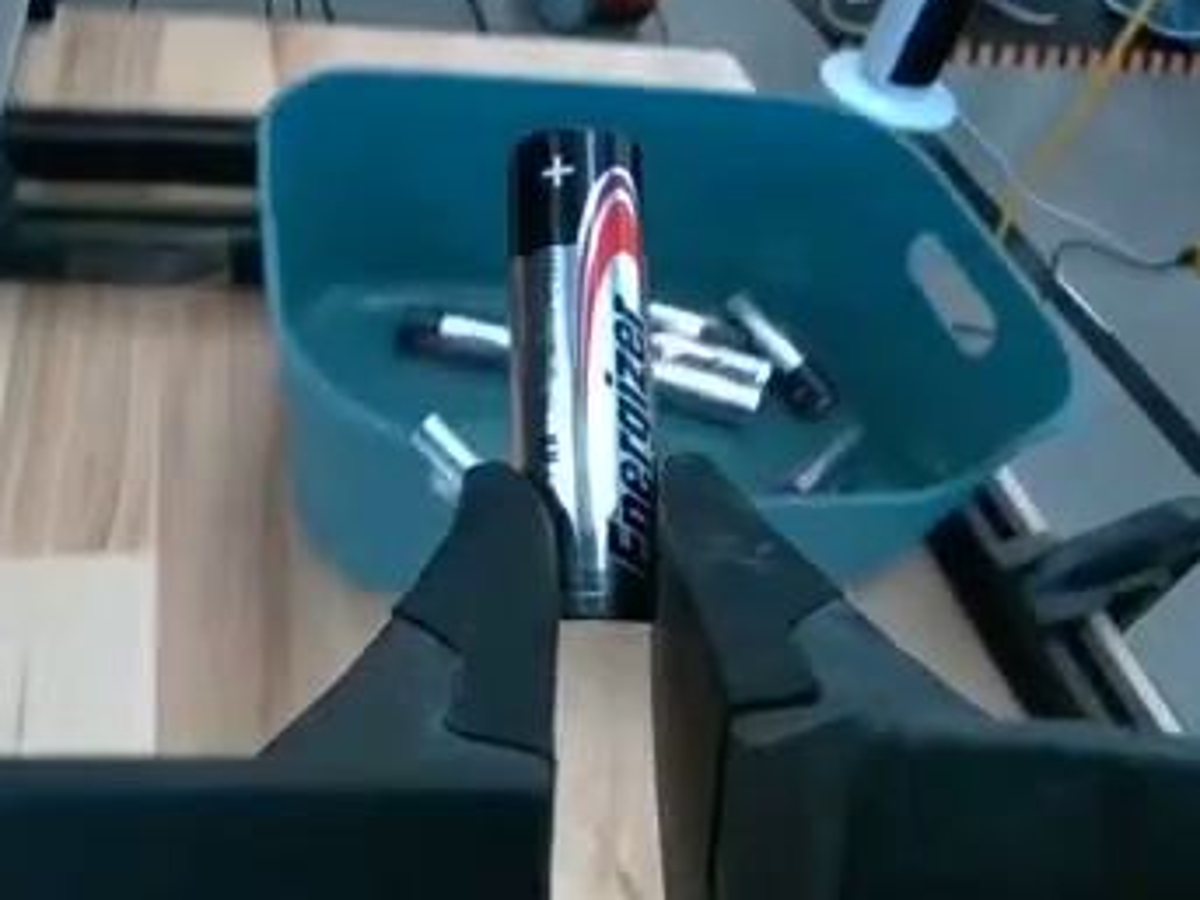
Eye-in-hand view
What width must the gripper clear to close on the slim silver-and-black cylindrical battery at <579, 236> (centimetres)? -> Approx. 1.3 cm.
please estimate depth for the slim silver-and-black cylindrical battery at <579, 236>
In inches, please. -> Approx. 4.4 in.
